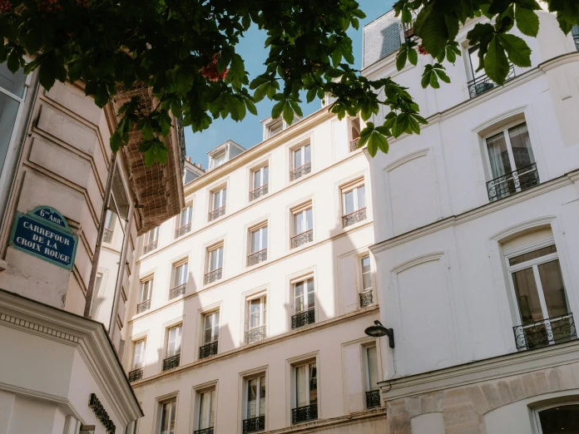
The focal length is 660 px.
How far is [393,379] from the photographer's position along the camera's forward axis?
1677 cm

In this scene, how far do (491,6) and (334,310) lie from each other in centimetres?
1980

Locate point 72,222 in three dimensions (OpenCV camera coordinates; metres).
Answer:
(-2.82, 0.07, 8.54)

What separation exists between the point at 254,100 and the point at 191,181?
27.2 m

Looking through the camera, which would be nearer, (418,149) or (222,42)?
(222,42)

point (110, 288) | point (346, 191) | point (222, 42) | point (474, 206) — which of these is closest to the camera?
point (222, 42)

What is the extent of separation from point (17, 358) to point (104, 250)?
3.43m

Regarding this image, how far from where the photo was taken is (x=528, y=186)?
1690cm

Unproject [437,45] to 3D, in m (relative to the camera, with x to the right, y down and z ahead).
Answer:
(0.86, -1.00, 3.87)

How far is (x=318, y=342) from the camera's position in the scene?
76.4 ft

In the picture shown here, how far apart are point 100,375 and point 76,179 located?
2887mm

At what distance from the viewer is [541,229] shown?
1611 centimetres

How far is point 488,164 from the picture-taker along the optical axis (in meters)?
18.0

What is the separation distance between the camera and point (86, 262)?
361 inches

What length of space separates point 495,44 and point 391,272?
48.0 ft

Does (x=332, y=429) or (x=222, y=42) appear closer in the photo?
(x=222, y=42)

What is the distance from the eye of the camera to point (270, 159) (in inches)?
1175

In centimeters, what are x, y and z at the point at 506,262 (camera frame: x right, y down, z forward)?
(534, 112, 1639)

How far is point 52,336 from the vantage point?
7682 millimetres

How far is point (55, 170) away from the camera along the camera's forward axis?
8.56 m

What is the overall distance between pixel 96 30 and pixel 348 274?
19381 mm

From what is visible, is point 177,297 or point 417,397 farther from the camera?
point 177,297

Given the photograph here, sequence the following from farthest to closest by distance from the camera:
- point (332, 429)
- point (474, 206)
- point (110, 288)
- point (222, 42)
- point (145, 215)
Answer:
point (332, 429)
point (474, 206)
point (145, 215)
point (110, 288)
point (222, 42)
